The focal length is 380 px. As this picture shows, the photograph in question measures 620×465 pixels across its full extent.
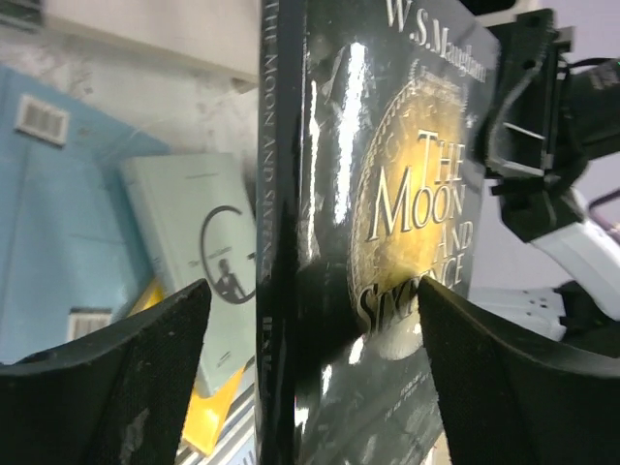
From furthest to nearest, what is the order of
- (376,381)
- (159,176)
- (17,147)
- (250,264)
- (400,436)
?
(250,264) > (159,176) > (17,147) > (400,436) > (376,381)

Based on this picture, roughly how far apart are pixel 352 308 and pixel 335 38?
2.90 inches

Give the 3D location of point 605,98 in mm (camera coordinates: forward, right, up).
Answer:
(272, 211, 99)

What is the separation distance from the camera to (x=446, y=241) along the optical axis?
0.167 metres

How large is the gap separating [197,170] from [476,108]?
0.273 metres

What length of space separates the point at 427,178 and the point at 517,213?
244 mm

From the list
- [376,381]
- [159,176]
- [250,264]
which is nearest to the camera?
[376,381]

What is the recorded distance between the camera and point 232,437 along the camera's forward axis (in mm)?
410

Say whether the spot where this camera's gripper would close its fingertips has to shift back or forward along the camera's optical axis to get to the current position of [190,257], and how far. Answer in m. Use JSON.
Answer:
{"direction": "forward", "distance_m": 0.191}

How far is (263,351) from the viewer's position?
97 mm

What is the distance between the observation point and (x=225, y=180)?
1.345ft

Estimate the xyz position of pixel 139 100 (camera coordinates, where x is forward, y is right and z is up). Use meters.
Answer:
(0.371, -0.174, 0.132)

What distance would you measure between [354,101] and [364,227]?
3.6 centimetres

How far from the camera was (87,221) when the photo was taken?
296 millimetres

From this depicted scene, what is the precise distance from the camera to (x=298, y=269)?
0.307 feet

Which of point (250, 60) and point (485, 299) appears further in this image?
point (485, 299)

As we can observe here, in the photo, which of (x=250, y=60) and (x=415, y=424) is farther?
(x=250, y=60)

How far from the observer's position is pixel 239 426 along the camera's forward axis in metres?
0.421

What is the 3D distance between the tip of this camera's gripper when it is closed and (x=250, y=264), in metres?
0.283

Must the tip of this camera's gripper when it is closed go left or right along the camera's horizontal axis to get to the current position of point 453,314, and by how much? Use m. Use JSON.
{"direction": "right", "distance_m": 0.041}

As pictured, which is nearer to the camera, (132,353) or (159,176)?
(132,353)

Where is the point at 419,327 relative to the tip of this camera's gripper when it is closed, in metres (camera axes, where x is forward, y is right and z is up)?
(0.007, 0.045, -0.020)

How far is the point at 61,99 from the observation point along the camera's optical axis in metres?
0.295

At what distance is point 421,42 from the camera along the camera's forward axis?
12.4 centimetres

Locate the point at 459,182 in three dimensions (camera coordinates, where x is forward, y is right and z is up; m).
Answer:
(0.171, 0.065, 0.023)

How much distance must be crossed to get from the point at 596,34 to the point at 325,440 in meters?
0.810

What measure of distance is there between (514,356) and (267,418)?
62 millimetres
